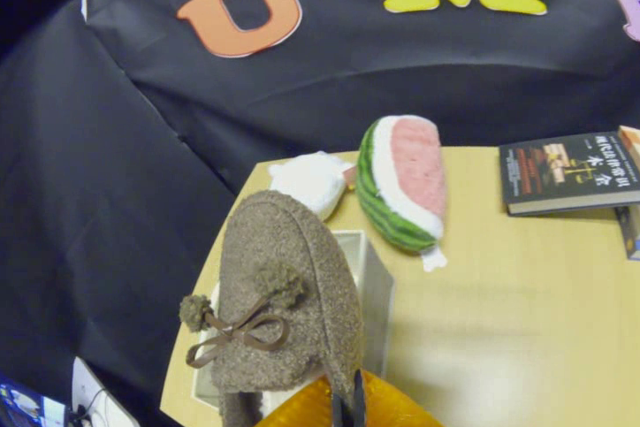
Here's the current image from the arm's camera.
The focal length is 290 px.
The watermelon-slice plush at (401, 180) has a width of 14 centimetres.
The depth at the watermelon-slice plush at (401, 180) is 40 centimetres.
Relative to the camera, the white plush toy at (307, 176) sits at a depth of 50 centimetres.
